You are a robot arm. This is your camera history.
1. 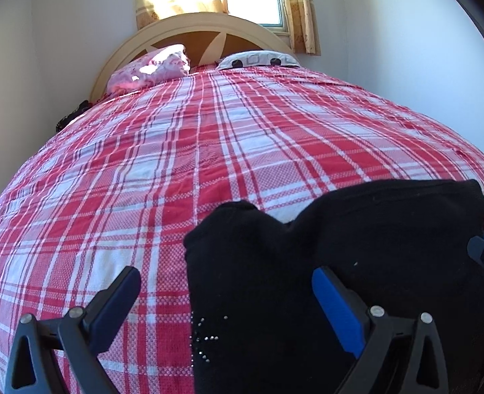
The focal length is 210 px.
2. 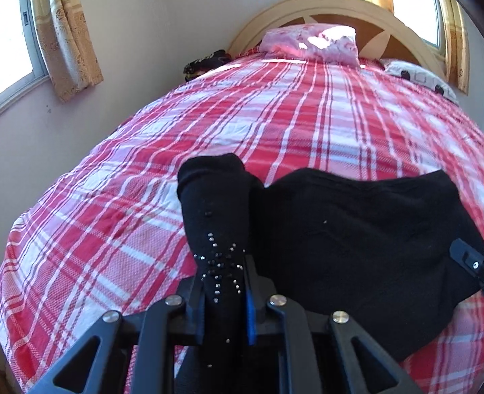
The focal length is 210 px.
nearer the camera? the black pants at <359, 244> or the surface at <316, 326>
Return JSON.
{"result": "surface at <316, 326>"}
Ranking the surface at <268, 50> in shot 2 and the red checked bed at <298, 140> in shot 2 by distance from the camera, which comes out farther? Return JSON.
{"result": "surface at <268, 50> in shot 2"}
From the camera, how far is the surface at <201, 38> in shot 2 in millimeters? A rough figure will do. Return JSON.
{"result_mm": 1371}
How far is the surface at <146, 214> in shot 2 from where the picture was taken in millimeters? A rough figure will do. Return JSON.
{"result_mm": 198}
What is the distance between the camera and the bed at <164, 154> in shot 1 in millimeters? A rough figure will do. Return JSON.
{"result_mm": 295}
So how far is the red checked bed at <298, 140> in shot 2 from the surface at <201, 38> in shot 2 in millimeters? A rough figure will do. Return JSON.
{"result_mm": 1739}
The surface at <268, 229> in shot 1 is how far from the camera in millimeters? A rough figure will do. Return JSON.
{"result_mm": 121}
